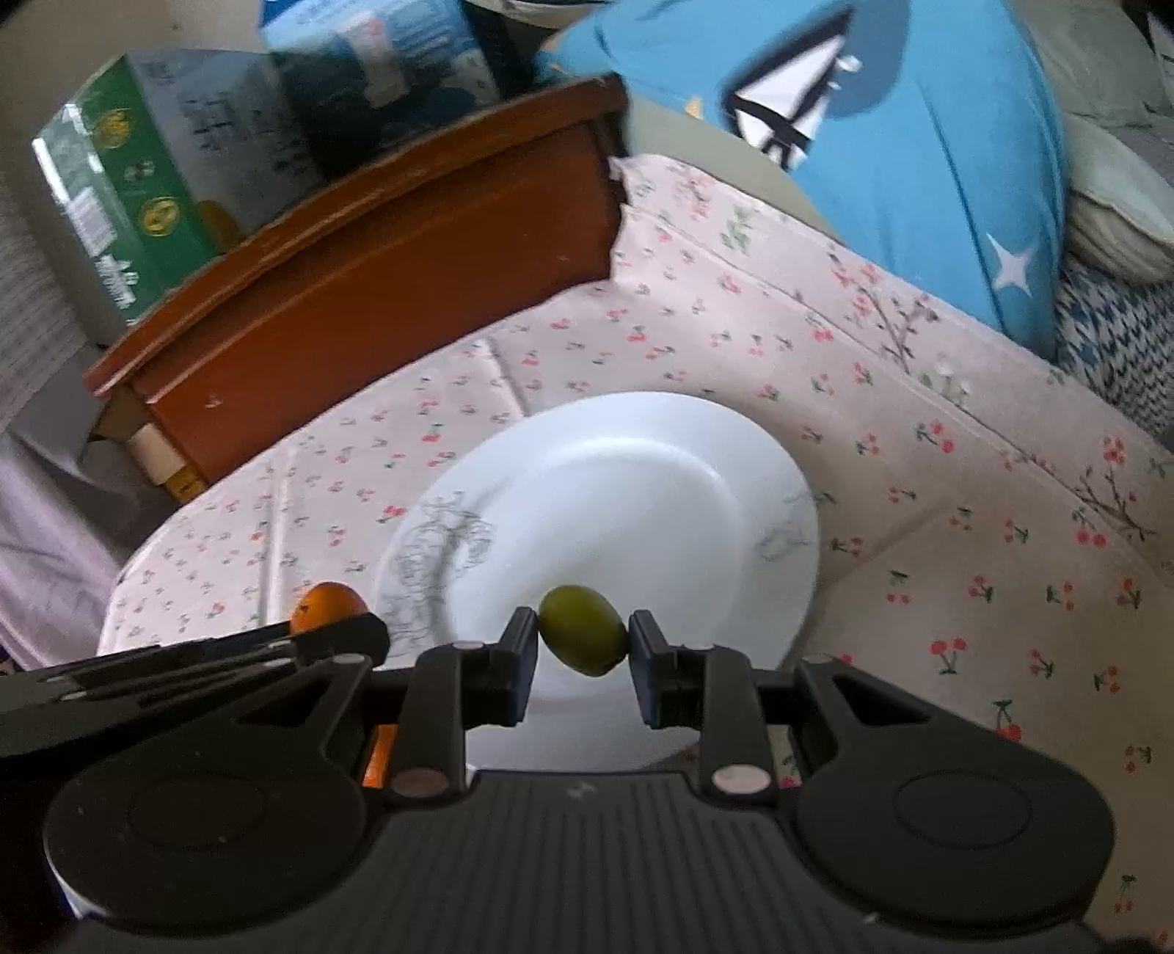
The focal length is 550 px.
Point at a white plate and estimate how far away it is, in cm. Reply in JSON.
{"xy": [666, 505], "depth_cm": 25.0}
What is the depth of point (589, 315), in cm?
39.9
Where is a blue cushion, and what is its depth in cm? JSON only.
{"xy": [915, 117], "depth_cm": 12.5}
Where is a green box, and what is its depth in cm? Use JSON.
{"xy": [173, 153], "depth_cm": 25.1}
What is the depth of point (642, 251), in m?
0.386
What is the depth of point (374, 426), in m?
0.392
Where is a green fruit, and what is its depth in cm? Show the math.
Position in the image: (580, 627)
Edges: (552, 653), (610, 605)
Size in pixels = √((610 − 552)² + (653 − 605)²) = 75 px
Actual size ≈ 1.9 cm
Distance = focal length × actual size / size in pixels = 550 × 1.9 / 75 = 13.9 cm
